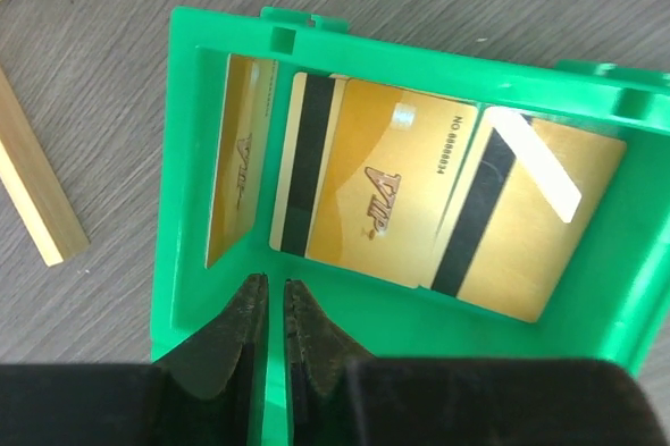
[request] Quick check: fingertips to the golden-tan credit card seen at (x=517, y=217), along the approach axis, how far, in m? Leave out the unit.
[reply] 0.052
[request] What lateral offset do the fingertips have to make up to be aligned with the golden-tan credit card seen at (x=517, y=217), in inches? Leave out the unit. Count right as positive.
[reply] +4.0
